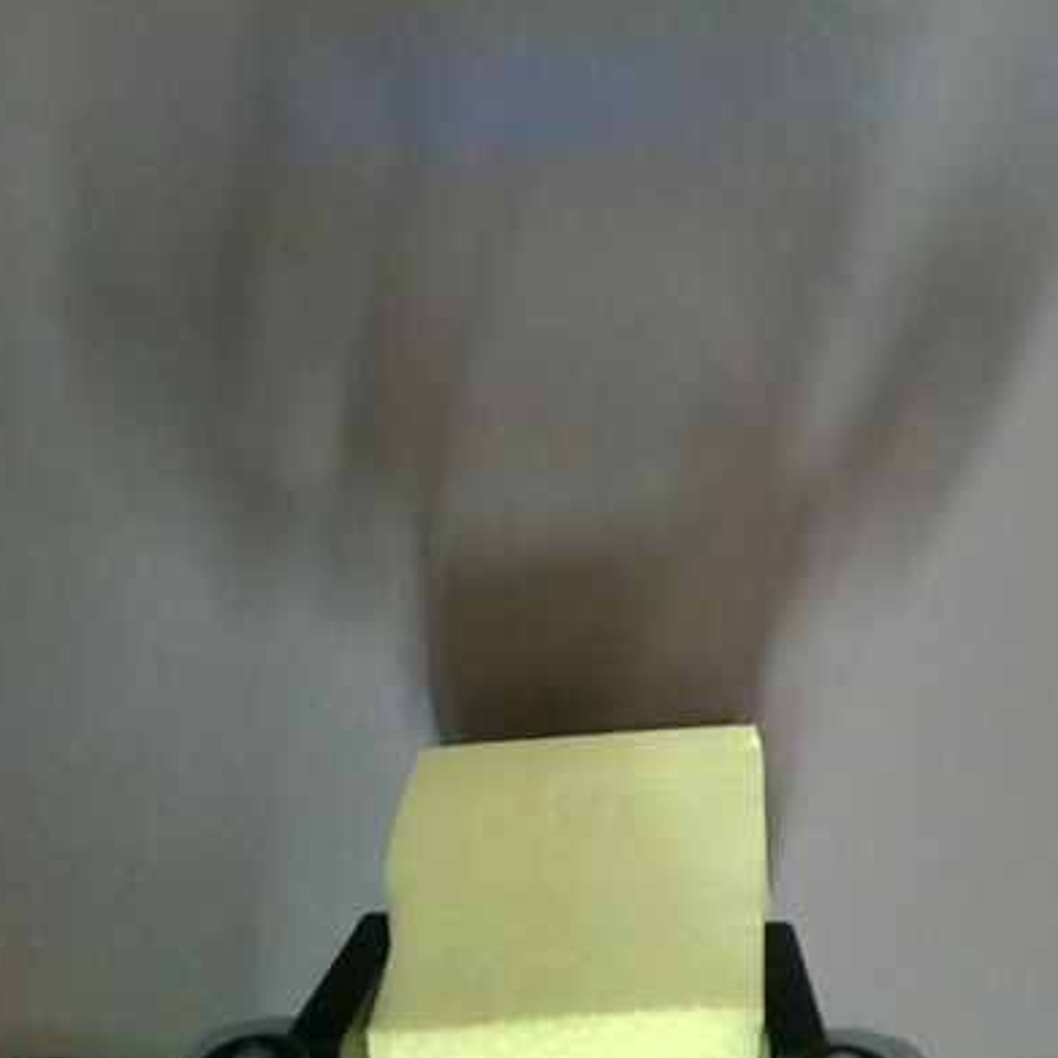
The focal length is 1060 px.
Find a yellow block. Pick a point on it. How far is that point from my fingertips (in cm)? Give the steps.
Where the fingertips would meet: pixel (577, 1008), depth ≈ 16.4 cm
Yellow block: pixel (565, 1026), depth ≈ 13.0 cm
Forward = object depth - fingertip depth = 13.0 - 16.4 = -3.4 cm
Right of the fingertips ≈ 0.1 cm
Down from the fingertips ≈ -1.1 cm
Distance = √(forward² + right² + down²) = √((-3.4)² + 0.1² + (-1.1)²) = 3.6 cm
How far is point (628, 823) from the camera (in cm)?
15.9
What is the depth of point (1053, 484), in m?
0.173
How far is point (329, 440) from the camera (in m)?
0.168
